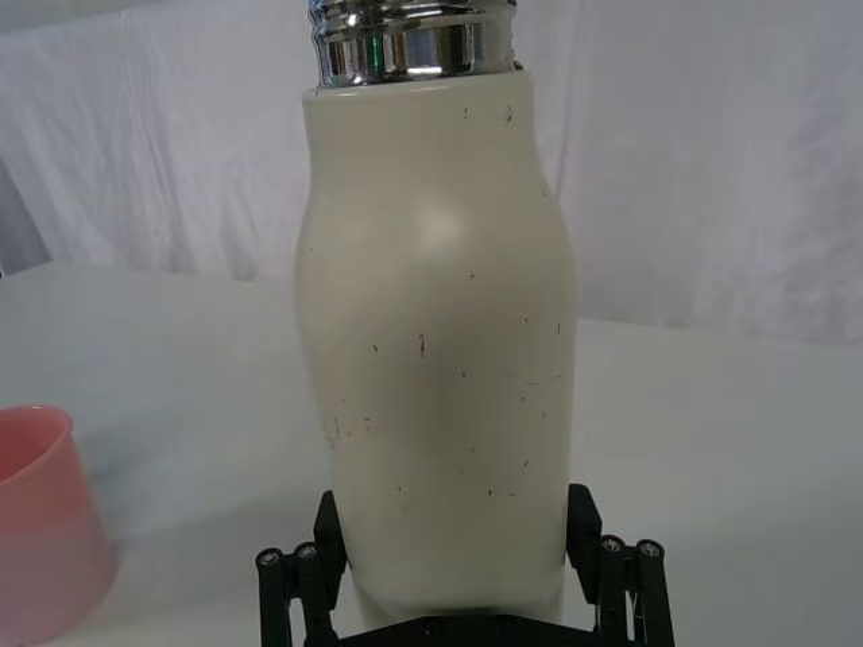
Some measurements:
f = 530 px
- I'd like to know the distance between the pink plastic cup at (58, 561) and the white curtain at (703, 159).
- 49.5cm
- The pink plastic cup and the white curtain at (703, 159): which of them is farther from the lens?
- the white curtain
